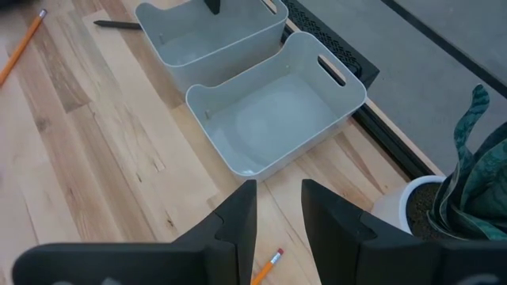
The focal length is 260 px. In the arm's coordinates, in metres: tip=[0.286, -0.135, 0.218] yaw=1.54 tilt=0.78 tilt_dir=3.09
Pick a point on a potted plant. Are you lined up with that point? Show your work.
Potted plant: at (451, 207)
Spot straight below the gripper: (257, 234)
Offset right in the picture ≈ 0.160 m
Offset up in the picture ≈ 0.012 m
Picture right, in the arm's axes = (cos(yaw), sin(yaw)) = (cos(1.54), sin(1.54)) = (0.031, 1.000)
Picture up, in the arm's axes = (-sin(yaw), cos(yaw)) = (-1.000, 0.031)
Move = offset right × picture right + offset up × picture up = 0.160 × (0.031, 1.000) + 0.012 × (-1.000, 0.031) = (-0.007, 0.160) m
New position = tip + move = (0.286, -0.135) + (-0.007, 0.160) = (0.279, 0.025) m
Distance to move = √((-0.007)² + 0.160²) = 0.160 m
Lined up (within 0.02 m)? 0.160 ≥ 0.02, so no
